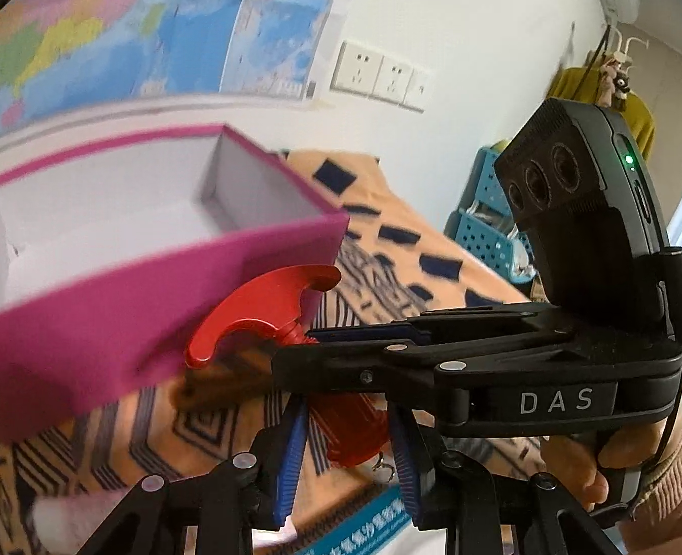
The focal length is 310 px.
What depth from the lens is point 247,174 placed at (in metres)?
0.305

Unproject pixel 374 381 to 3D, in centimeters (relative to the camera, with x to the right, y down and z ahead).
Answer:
(1.1, 3.3, 9.6)

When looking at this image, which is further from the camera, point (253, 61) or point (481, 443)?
point (253, 61)

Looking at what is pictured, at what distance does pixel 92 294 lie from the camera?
112 millimetres

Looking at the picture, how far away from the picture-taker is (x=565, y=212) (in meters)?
0.093

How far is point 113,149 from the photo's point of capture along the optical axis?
0.820ft

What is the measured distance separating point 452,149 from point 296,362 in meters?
0.786

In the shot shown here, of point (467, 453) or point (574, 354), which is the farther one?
point (467, 453)

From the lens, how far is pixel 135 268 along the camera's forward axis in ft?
0.407

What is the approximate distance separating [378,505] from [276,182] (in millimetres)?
259

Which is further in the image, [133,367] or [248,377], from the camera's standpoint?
[248,377]

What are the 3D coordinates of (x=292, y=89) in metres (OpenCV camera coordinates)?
(-0.071, -0.280, 0.399)

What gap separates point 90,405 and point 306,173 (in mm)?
411

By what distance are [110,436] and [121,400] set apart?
0.028 m

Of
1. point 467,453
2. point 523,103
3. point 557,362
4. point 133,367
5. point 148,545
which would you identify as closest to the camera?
point 148,545

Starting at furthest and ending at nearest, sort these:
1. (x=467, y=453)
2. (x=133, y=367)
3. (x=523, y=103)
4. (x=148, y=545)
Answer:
(x=523, y=103)
(x=467, y=453)
(x=133, y=367)
(x=148, y=545)

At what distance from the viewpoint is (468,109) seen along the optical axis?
26.16 inches

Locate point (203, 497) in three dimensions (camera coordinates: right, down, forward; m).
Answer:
(-0.034, 0.051, 0.056)

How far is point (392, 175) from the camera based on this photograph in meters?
0.655

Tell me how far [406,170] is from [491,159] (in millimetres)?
335

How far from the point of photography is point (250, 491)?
2.50 inches

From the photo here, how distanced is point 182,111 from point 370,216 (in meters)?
0.316

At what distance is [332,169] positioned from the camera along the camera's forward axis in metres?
0.489
